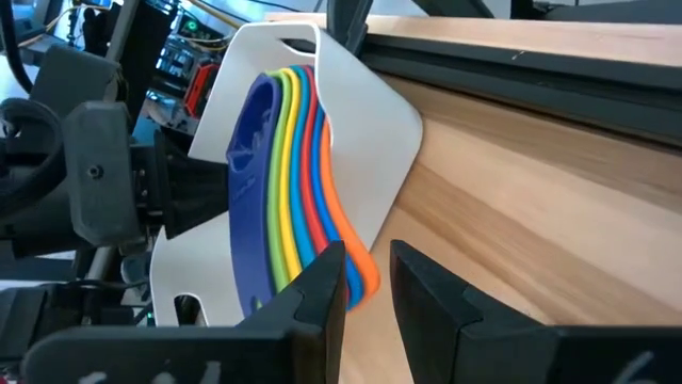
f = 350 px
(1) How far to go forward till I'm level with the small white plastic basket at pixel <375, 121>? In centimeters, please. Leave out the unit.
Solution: 7.5
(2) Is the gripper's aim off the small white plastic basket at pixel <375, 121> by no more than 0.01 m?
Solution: No.
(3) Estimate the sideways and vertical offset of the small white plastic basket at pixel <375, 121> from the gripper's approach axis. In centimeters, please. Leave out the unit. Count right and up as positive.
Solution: 0.8, 2.9
